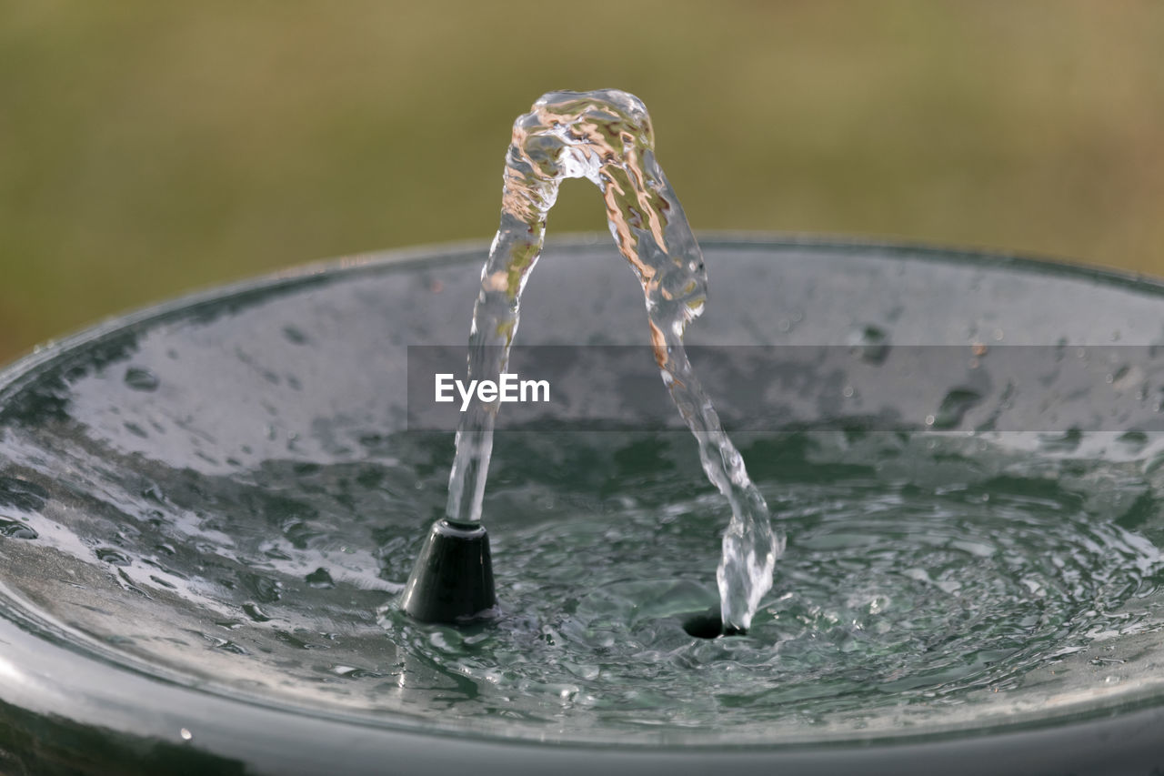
> Estimate the distance between the camera and the black nozzle at column 452, row 576.
[1] 1.069 metres
[2] 0.649 metres
[3] 0.239 metres
[4] 0.394 metres
2
> Test: the black nozzle at column 452, row 576 width greater than 0.0097 metres?
[1] No
[2] Yes
2
